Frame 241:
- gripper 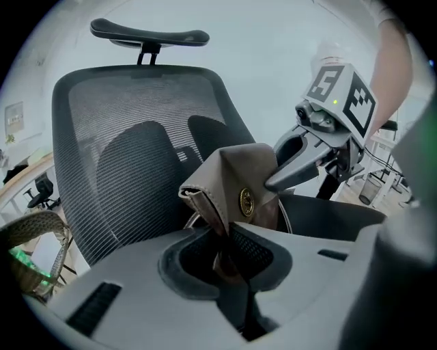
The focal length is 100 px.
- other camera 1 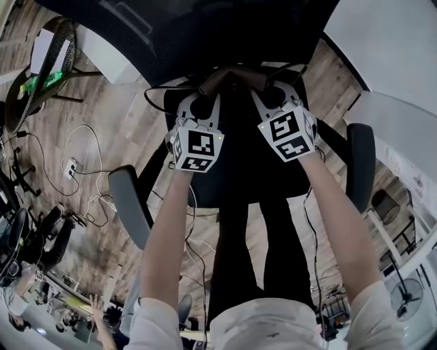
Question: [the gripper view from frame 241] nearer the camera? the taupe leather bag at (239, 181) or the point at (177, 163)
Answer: taupe leather bag at (239, 181)

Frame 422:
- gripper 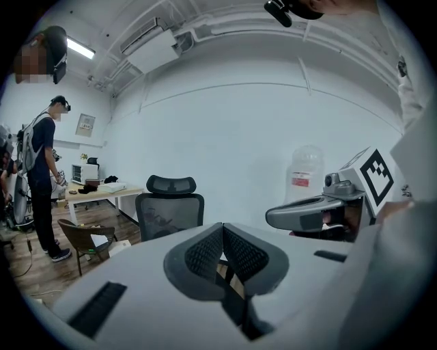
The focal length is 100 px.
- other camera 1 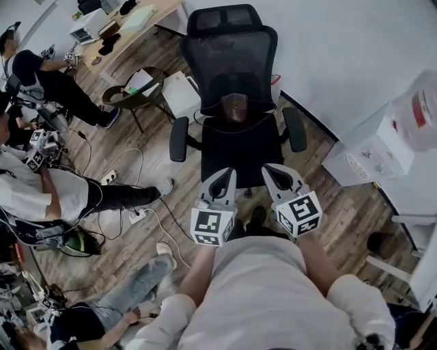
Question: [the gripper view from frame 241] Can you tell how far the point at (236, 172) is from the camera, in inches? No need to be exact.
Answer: 5

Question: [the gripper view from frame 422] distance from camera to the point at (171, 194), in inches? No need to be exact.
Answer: 28

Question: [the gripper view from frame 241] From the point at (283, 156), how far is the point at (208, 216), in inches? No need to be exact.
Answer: 6

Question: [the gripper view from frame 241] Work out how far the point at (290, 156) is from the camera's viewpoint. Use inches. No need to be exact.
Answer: 6

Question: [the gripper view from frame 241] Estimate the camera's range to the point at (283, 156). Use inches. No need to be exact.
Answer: 6

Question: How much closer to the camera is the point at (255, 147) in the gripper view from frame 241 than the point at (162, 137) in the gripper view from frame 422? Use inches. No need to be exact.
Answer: 44

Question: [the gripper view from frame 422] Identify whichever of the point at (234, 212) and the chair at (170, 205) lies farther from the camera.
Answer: point at (234, 212)

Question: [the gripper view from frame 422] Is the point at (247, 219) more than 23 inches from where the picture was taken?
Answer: yes

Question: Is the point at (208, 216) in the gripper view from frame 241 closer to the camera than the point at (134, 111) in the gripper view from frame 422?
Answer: yes

